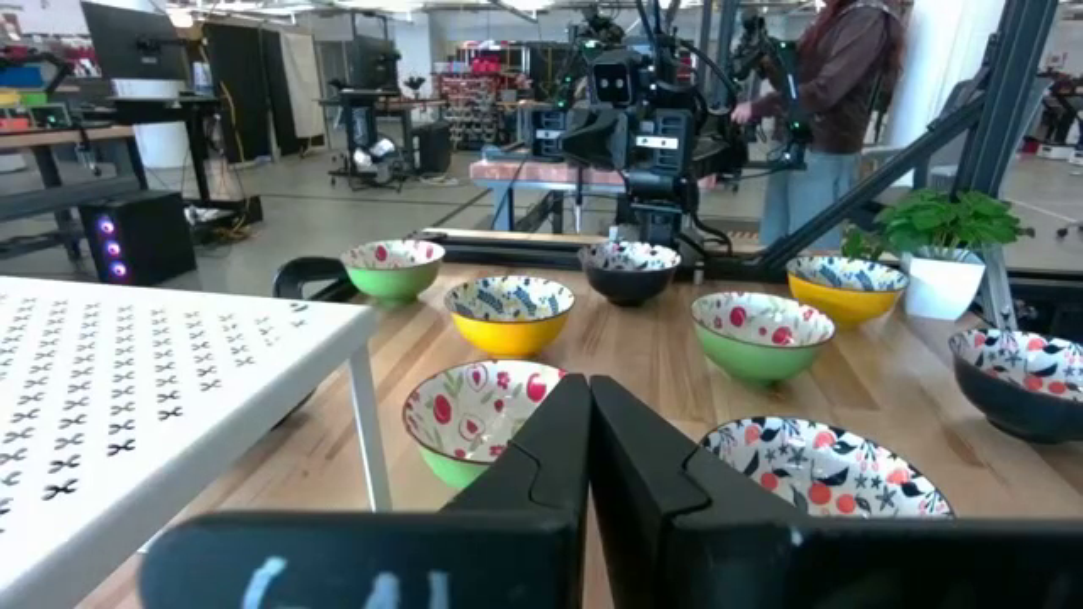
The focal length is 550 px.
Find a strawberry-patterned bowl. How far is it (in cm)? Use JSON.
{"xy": [784, 323], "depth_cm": 50.8}
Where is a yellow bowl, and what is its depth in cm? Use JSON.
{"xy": [836, 273], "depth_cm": 63.8}
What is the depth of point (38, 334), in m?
0.203
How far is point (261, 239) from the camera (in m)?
3.931
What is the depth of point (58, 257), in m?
3.309
